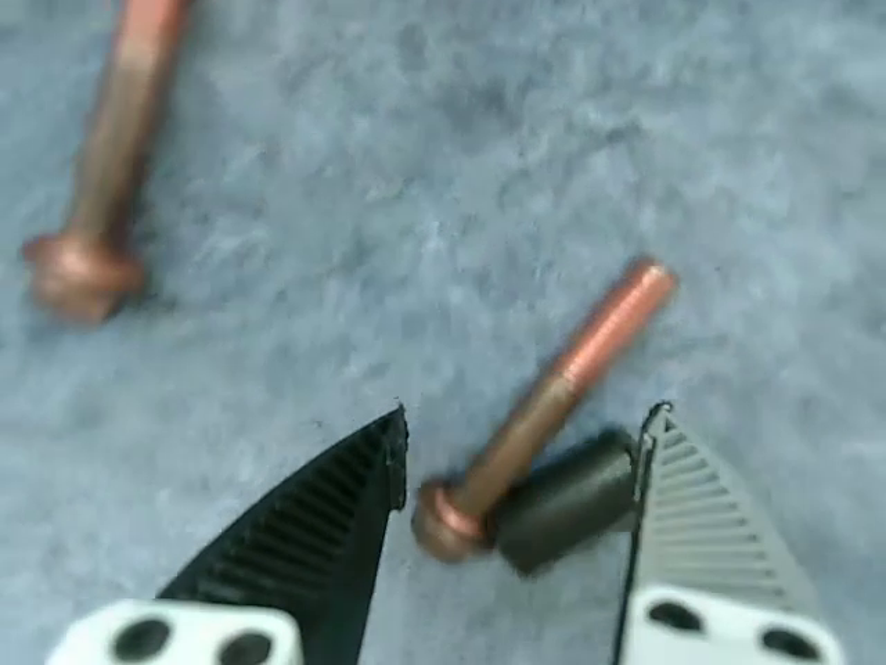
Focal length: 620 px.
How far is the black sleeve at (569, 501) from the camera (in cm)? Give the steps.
Real size ≈ 1.7 cm
Edges: (548, 465), (591, 538)
Size in the image = √((591 - 548)² + (538 - 465)²) = 85 px
Depth = focal length · real size / size in the image = 620 · 1.7 / 85 = 12.4 cm
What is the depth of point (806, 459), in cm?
13.8
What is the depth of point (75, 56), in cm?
11.2
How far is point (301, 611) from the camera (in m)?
0.08
